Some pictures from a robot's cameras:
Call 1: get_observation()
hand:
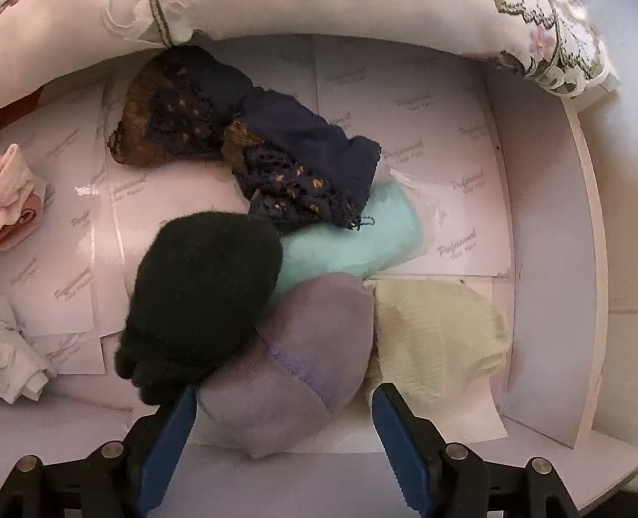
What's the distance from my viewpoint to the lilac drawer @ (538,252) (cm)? 23.8
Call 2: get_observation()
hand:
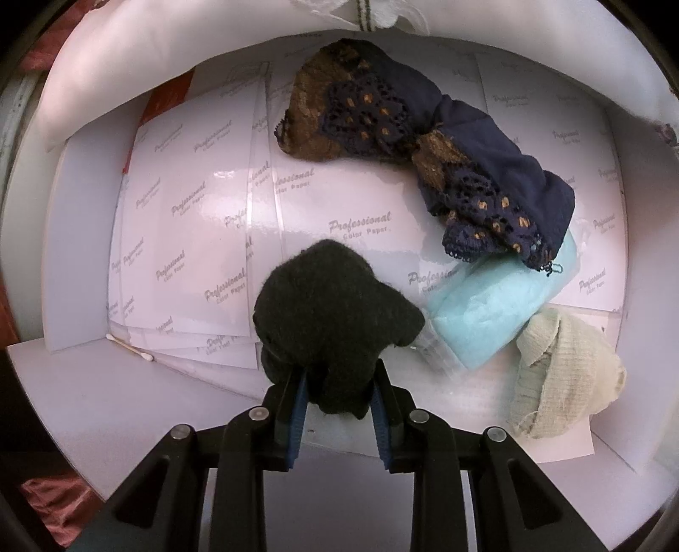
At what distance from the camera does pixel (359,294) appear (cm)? 10.0
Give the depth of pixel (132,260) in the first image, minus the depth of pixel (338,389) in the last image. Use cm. 11.9
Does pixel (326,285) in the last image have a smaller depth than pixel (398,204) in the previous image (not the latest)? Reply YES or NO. YES.
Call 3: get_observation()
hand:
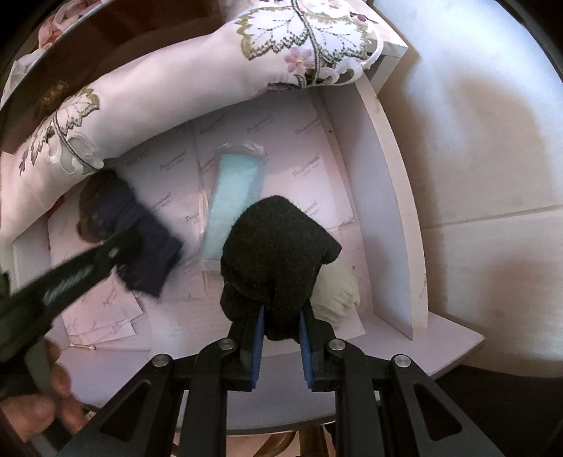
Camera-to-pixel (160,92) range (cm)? 9.2
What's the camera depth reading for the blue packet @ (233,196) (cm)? 19.4
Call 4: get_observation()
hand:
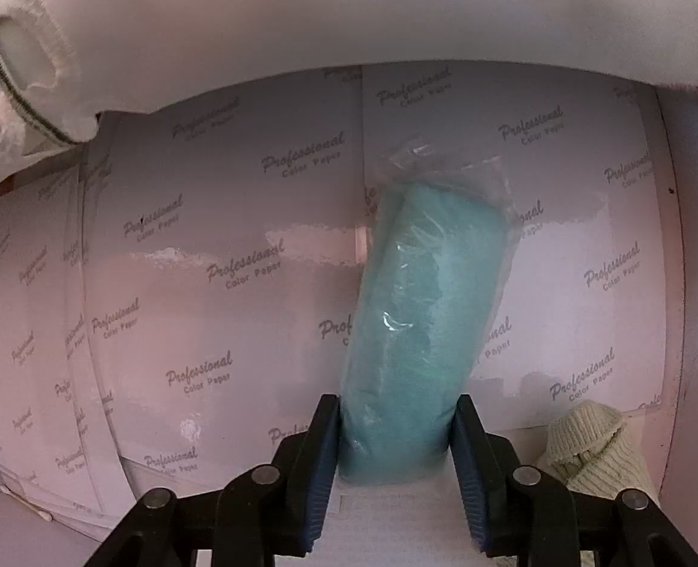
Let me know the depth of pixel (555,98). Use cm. 12.4
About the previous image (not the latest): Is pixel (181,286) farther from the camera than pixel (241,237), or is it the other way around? pixel (181,286)
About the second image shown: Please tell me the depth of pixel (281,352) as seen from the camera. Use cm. 10.1
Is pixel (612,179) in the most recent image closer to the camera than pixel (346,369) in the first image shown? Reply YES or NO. YES.
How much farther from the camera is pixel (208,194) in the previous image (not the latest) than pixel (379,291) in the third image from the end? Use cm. 9.9
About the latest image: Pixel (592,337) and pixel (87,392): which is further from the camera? pixel (87,392)
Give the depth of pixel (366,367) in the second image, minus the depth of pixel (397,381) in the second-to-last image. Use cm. 4.8
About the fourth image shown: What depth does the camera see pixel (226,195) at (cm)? 14.0
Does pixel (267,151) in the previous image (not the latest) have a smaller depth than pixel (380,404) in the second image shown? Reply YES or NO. NO.
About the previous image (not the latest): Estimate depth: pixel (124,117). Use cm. 9.5
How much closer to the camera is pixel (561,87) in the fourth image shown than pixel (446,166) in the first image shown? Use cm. 14.6
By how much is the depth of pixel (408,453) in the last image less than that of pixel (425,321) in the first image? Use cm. 6.8
